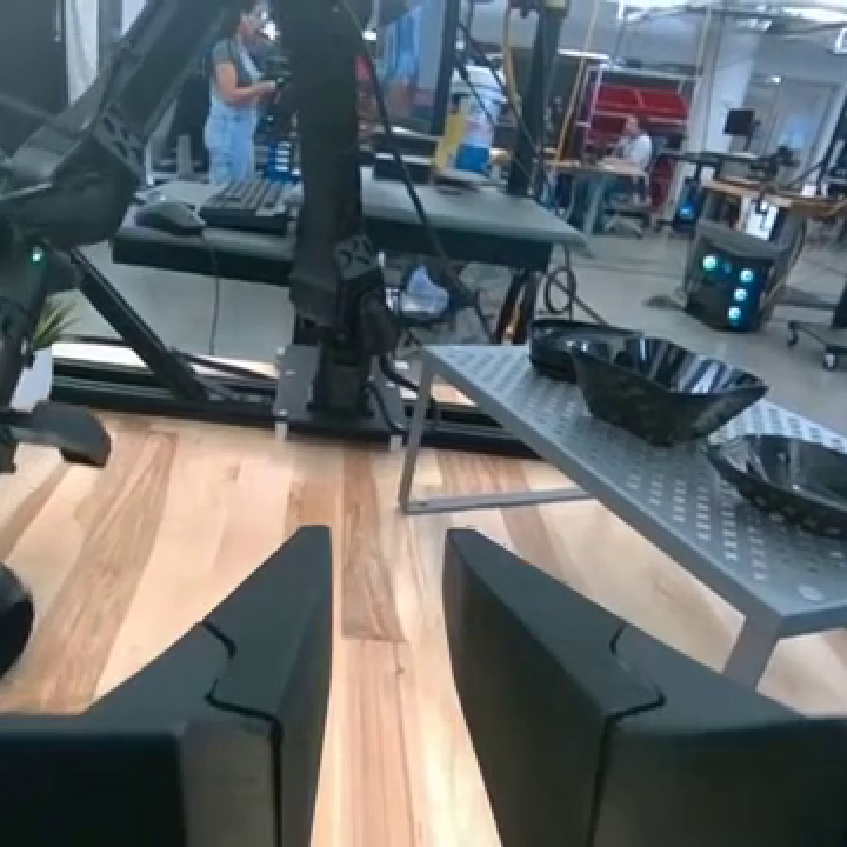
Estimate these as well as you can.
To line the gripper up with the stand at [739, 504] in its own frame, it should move 20 cm to the right and 11 cm down.
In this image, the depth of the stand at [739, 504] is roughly 38 cm.
